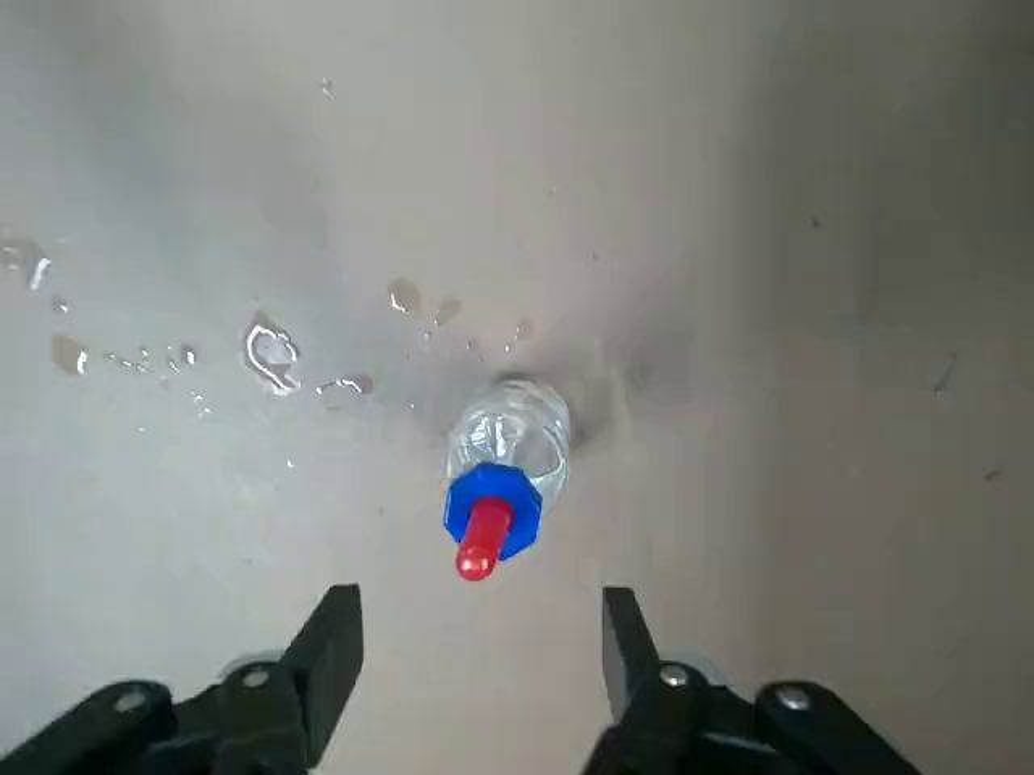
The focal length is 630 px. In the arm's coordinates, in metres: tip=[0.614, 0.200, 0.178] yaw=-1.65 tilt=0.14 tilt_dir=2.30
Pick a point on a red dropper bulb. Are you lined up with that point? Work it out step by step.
Red dropper bulb: at (483, 541)
Where the gripper would land: (514, 501)
Error right in the image ≈ -0.008 m
Error up in the image ≈ -0.005 m
Image right, in the arm's axes = (cos(yaw), sin(yaw)) = (cos(-1.65), sin(-1.65)) = (-0.079, -0.997)
Image up, in the arm's axes = (-sin(yaw), cos(yaw)) = (0.997, -0.079)
Move = error right × image right + error up × image up = -0.008 × (-0.079, -0.997) + (-0.005) × (0.997, -0.079) = (-0.004, 0.008) m
Target = tip + move = (0.614, 0.200) + (-0.004, 0.008) = (0.610, 0.208) m
Distance to move = √((-0.004)² + 0.008²) = 0.009 m
Lined up (within 0.02 m)? 0.009 < 0.02, so yes
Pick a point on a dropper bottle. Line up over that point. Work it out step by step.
Dropper bottle: at (509, 439)
Where the gripper would land: (514, 501)
Error right in the image ≈ -0.006 m
Error up in the image ≈ 0.012 m
Image right, in the arm's axes = (cos(yaw), sin(yaw)) = (cos(-1.65), sin(-1.65)) = (-0.079, -0.997)
Image up, in the arm's axes = (-sin(yaw), cos(yaw)) = (0.997, -0.079)
Move = error right × image right + error up × image up = -0.006 × (-0.079, -0.997) + 0.012 × (0.997, -0.079) = (0.012, 0.005) m
Target = tip + move = (0.614, 0.200) + (0.012, 0.005) = (0.626, 0.205) m
Distance to move = √(0.012² + 0.005²) = 0.013 m
Lined up to begin with (within 0.02 m)? 0.013 < 0.02, so yes
